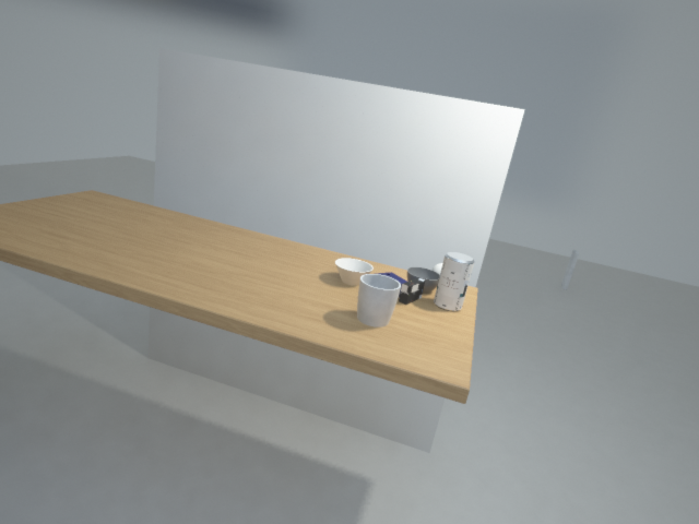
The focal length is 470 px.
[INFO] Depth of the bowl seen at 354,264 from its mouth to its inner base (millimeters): 38
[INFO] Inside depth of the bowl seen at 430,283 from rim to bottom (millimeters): 41
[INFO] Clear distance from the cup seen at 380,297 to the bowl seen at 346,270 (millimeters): 111
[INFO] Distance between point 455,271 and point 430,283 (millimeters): 99
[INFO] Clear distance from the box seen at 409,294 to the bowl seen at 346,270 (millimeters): 87
